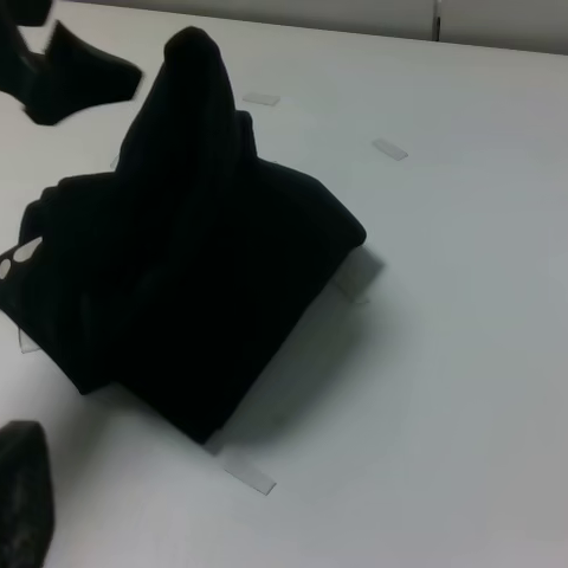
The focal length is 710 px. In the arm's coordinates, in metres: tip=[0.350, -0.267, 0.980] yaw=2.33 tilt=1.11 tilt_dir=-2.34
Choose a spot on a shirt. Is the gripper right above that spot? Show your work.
Shirt: at (182, 249)
Going straight down, the gripper lands: below the picture
Offset right in the picture ≈ -0.096 m
Offset up in the picture ≈ 0.263 m
Picture right, in the arm's axes = (cos(yaw), sin(yaw)) = (cos(2.33), sin(2.33)) = (-0.688, 0.725)
Picture up, in the arm's axes = (-sin(yaw), cos(yaw)) = (-0.725, -0.688)
Move = offset right × picture right + offset up × picture up = -0.096 × (-0.688, 0.725) + 0.263 × (-0.725, -0.688) = (-0.125, -0.251) m
Target = tip + move = (0.350, -0.267) + (-0.125, -0.251) = (0.225, -0.518) m
Distance to move = √((-0.125)² + (-0.251)²) = 0.280 m
Lined up (within 0.02 m)? 0.280 ≥ 0.02, so no
